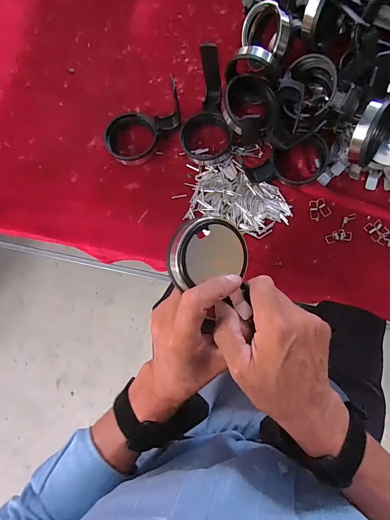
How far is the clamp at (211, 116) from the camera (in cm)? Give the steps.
Opposite edges: (216, 45), (190, 159)
True span ~ 15.3 cm
Apparent span = sqrt((216 - 190)**2 + (159 - 45)**2) = 117 px
Focal length ~ 300 px
Distance = focal length * true span / apparent span = 300 * 15.3 / 117 = 39.2 cm
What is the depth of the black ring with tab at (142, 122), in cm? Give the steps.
Opposite edges: (107, 151), (178, 99)
True span ~ 11.4 cm
Apparent span = sqrt((178 - 107)**2 + (151 - 99)**2) = 88 px
Distance = focal length * true span / apparent span = 300 * 11.4 / 88 = 38.9 cm
